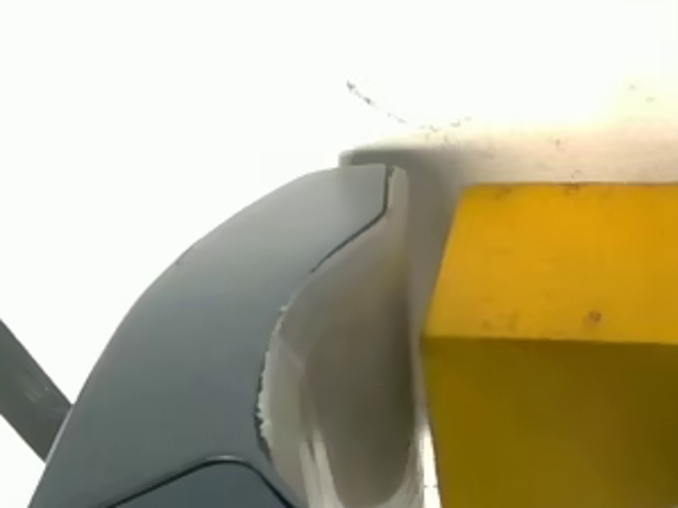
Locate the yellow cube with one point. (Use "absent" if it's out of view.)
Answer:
(588, 341)
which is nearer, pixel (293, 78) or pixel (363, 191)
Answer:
pixel (363, 191)
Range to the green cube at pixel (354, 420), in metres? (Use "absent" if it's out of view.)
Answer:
absent
